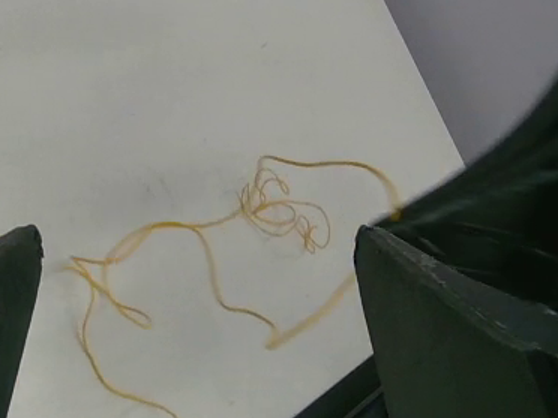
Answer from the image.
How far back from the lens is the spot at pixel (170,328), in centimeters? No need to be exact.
About 47cm from the camera.
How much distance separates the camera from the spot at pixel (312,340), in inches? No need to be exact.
The depth is 22in.
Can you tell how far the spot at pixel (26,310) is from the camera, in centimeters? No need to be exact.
Its depth is about 13cm.
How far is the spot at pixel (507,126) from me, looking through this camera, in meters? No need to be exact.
It's roughly 0.86m from the lens.
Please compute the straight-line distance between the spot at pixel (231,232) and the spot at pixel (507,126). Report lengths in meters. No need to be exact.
Approximately 0.50m.
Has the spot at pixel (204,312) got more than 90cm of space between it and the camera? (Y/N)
N
